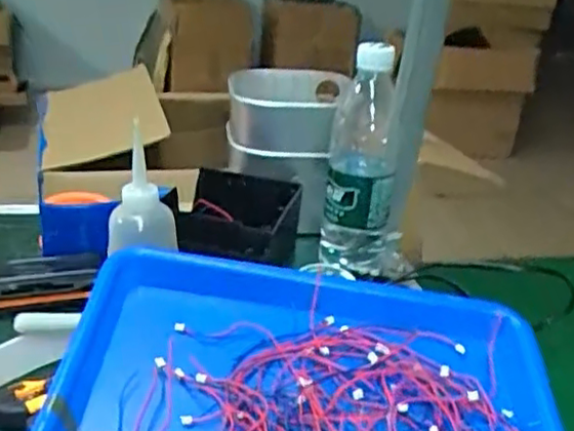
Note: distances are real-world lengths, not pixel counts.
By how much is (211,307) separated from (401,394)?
163mm

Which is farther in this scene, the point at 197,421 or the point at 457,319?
the point at 457,319

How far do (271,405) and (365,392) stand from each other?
70mm

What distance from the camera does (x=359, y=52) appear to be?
59.9 cm

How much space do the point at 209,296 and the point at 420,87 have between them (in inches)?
10.72

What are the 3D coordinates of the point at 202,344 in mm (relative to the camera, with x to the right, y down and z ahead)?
(-63, 95, 507)

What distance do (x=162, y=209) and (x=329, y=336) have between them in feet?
0.558

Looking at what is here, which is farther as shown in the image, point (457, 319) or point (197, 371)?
point (457, 319)

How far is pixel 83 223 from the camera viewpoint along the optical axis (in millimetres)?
659

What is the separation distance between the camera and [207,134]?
1.246 meters

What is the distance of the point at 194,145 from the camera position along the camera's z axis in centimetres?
127.4

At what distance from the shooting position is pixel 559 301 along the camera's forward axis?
61.1 cm

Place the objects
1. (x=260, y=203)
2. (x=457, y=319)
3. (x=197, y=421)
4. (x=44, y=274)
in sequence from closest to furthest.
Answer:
1. (x=197, y=421)
2. (x=457, y=319)
3. (x=44, y=274)
4. (x=260, y=203)

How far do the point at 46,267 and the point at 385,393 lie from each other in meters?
0.329

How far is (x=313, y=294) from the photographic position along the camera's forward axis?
0.547 m

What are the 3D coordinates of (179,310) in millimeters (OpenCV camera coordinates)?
(-86, 76, 548)

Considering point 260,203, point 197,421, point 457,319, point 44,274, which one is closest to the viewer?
point 197,421

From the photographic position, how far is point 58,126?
45.75 inches

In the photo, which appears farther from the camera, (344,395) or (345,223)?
(345,223)

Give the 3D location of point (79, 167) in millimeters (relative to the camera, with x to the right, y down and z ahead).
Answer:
(-265, -61, 869)

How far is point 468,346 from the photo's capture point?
1.769ft

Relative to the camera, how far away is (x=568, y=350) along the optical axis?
3.040ft

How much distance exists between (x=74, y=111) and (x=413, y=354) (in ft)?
2.621
